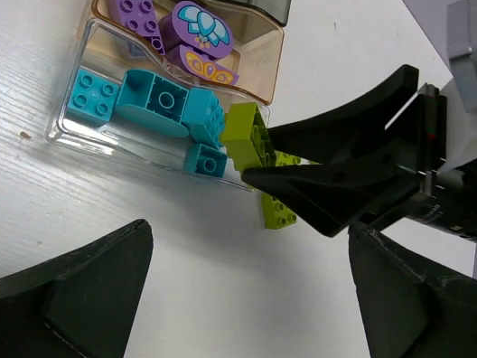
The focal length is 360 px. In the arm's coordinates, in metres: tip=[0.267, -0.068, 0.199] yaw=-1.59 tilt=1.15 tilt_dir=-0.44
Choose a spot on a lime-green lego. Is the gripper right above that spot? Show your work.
Lime-green lego: pixel (245, 137)
Where the gripper would land: (102, 225)
Error right in the image ≈ 0.046 m
Error up in the image ≈ 0.058 m
Image right, in the arm's axes = (cos(yaw), sin(yaw)) = (cos(-1.59), sin(-1.59)) = (-0.019, -1.000)
Image up, in the arm's axes = (-sin(yaw), cos(yaw)) = (1.000, -0.019)
Move = error right × image right + error up × image up = 0.046 × (-0.019, -1.000) + 0.058 × (1.000, -0.019) = (0.057, -0.047) m
Goal = tip + move = (0.267, -0.068) + (0.057, -0.047) = (0.324, -0.115) m
Length of the move = √(0.057² + (-0.047)²) = 0.074 m
Lined up (within 0.02 m)? 0.074 ≥ 0.02, so no
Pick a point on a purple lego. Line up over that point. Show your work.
Purple lego: pixel (191, 26)
Where the gripper would land: (102, 225)
Error right in the image ≈ 0.053 m
Error up in the image ≈ 0.173 m
Image right, in the arm's axes = (cos(yaw), sin(yaw)) = (cos(-1.59), sin(-1.59)) = (-0.019, -1.000)
Image up, in the arm's axes = (-sin(yaw), cos(yaw)) = (1.000, -0.019)
Move = error right × image right + error up × image up = 0.053 × (-0.019, -1.000) + 0.173 × (1.000, -0.019) = (0.172, -0.056) m
Goal = tip + move = (0.267, -0.068) + (0.172, -0.056) = (0.439, -0.124) m
Length of the move = √(0.172² + (-0.056)²) = 0.181 m
Already lined up (within 0.02 m)? 0.181 ≥ 0.02, so no
